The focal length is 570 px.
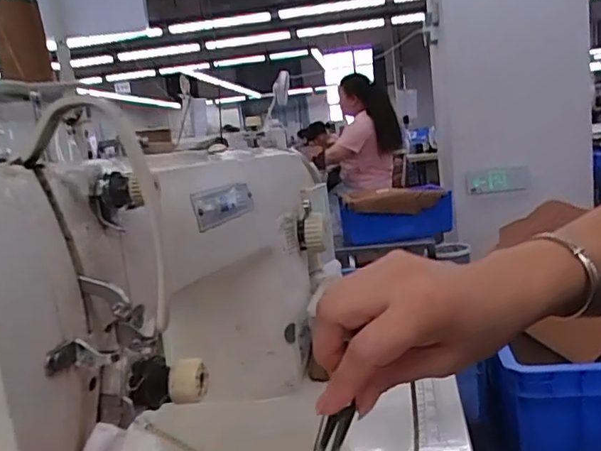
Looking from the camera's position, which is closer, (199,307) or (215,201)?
(215,201)

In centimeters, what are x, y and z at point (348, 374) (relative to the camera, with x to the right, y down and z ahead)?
(2.5, 7.9, 29.7)

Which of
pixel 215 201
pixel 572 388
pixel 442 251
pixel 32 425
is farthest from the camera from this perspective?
pixel 442 251

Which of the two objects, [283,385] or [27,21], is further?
[27,21]

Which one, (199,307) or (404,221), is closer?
(199,307)

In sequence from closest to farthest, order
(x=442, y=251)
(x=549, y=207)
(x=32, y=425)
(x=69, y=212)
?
1. (x=32, y=425)
2. (x=69, y=212)
3. (x=549, y=207)
4. (x=442, y=251)

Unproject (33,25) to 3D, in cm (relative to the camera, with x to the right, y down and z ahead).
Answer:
(-29.5, -22.1, 64.8)

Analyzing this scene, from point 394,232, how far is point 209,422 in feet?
6.313

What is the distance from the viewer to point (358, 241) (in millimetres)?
2314

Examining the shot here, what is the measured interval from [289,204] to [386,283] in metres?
0.252

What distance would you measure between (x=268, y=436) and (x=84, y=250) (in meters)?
0.320

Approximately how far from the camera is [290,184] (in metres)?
0.570

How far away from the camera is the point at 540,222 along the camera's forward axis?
39.37 inches

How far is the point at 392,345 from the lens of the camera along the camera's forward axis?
0.296 m

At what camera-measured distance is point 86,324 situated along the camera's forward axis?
0.227 meters

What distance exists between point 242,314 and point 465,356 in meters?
0.216

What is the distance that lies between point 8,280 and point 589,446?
67.6cm

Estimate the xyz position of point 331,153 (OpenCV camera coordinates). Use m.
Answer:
(0.147, -0.340, 2.675)

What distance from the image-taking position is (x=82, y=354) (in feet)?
0.714

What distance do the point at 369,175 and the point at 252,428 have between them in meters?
2.353

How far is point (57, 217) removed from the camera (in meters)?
0.224

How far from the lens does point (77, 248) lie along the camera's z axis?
22.8 centimetres

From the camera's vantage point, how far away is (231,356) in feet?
1.603
